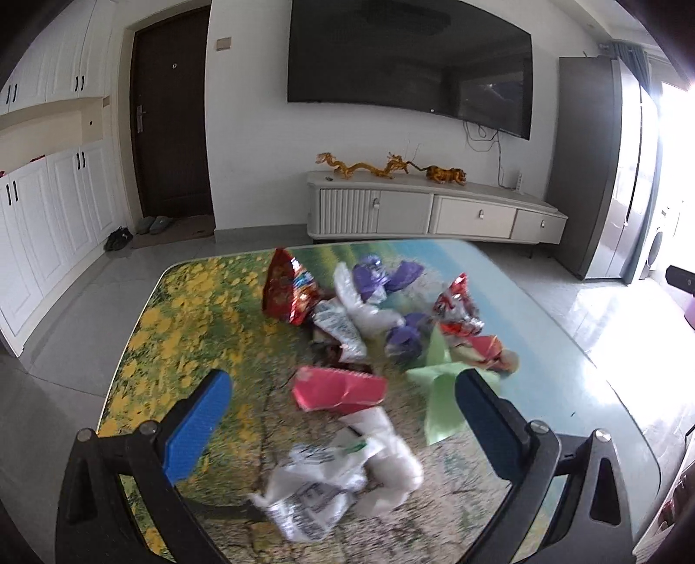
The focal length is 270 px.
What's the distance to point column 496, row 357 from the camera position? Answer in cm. 23.0cm
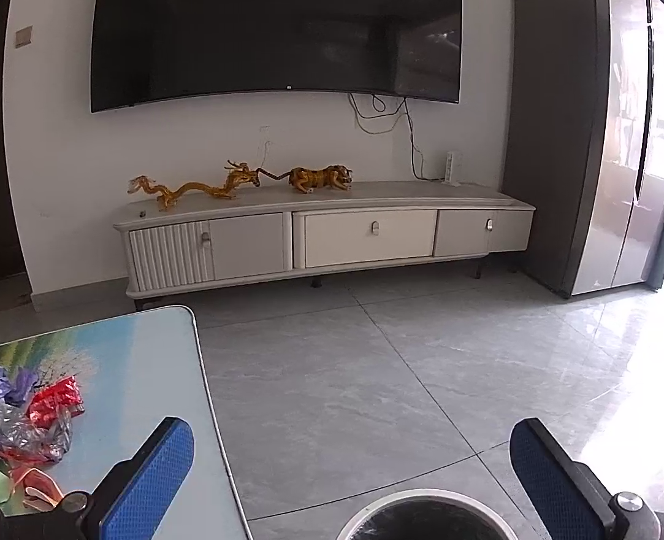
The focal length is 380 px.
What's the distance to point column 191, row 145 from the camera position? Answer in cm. 137.6cm
